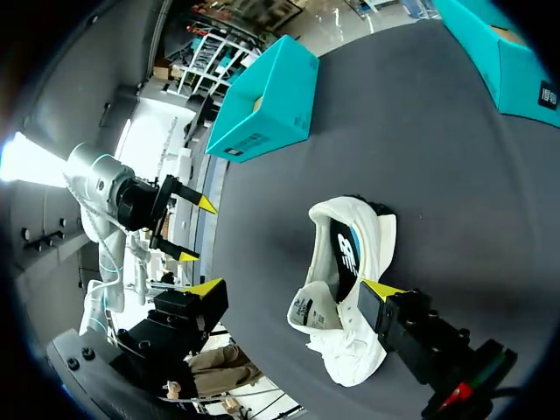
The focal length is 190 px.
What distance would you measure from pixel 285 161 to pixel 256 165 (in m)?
0.146

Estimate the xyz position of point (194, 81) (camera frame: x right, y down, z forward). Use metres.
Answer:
(-2.363, -3.182, 3.032)

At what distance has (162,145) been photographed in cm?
336.5

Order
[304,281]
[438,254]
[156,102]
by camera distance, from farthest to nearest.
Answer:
[156,102], [304,281], [438,254]

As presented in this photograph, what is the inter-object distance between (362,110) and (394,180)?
0.157 m

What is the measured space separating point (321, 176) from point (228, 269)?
1.539ft

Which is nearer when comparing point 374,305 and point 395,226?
point 374,305

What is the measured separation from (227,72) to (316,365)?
4400 millimetres

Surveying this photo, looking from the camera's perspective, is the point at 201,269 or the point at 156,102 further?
the point at 156,102

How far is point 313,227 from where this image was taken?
0.349 metres

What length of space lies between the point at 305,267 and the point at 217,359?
4.271 feet

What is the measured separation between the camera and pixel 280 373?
0.347 metres

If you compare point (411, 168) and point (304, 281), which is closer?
point (411, 168)

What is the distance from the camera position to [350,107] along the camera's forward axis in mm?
314

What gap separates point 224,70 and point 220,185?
3472 millimetres

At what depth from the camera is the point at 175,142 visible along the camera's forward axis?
3.566 m

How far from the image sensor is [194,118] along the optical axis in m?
3.222

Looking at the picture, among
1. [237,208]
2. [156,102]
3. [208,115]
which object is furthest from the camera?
[156,102]

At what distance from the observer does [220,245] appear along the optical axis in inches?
27.06

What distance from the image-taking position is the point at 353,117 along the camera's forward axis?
30.8 cm

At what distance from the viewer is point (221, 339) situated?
2.349 metres

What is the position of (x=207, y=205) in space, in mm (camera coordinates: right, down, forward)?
(-144, -17, 285)

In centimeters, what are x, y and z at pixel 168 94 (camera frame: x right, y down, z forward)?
(-319.4, -306.8, 309.3)
